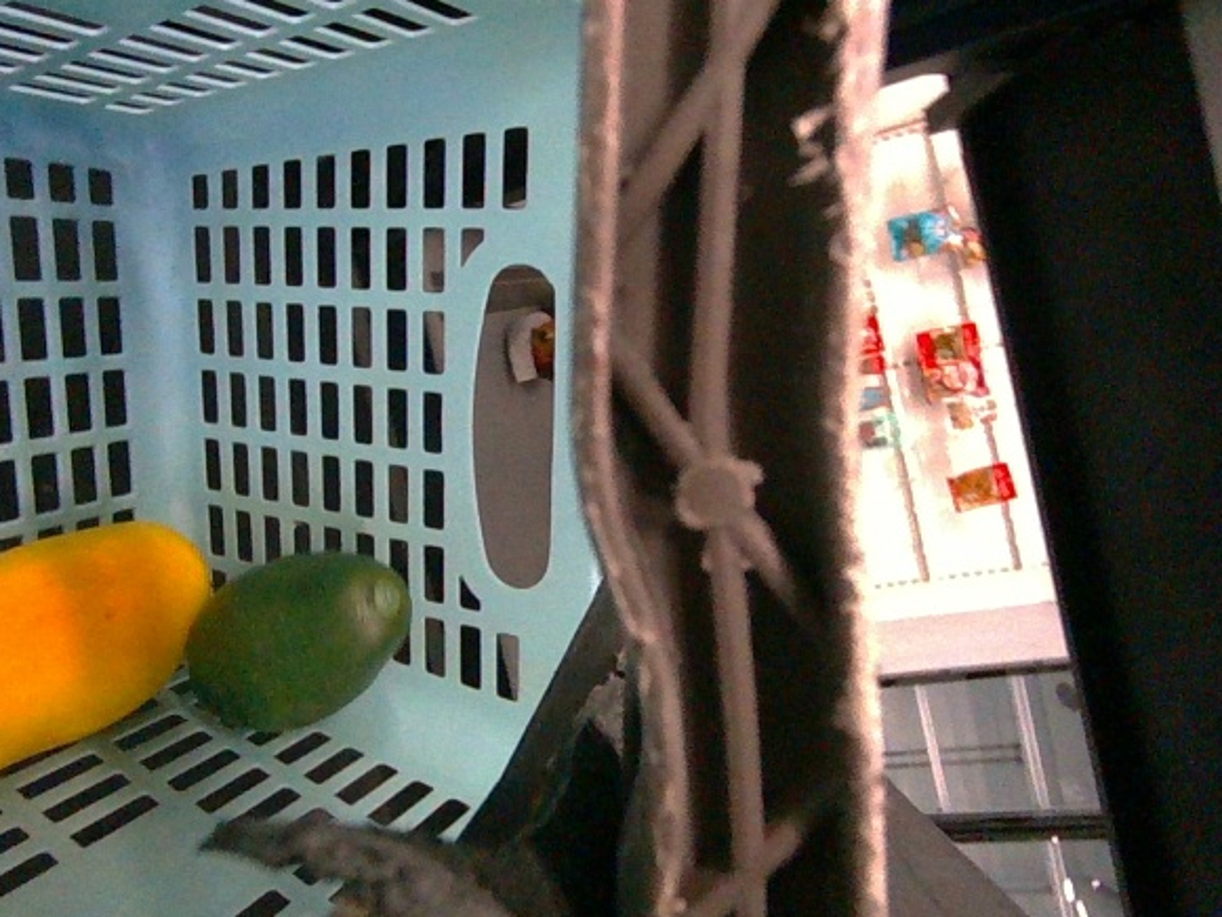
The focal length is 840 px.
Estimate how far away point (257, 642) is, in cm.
28.1
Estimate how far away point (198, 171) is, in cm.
30.9
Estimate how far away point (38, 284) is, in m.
0.300
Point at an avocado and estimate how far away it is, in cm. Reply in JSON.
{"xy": [297, 638], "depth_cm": 27.9}
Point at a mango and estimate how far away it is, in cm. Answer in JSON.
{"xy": [38, 650], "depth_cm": 26.5}
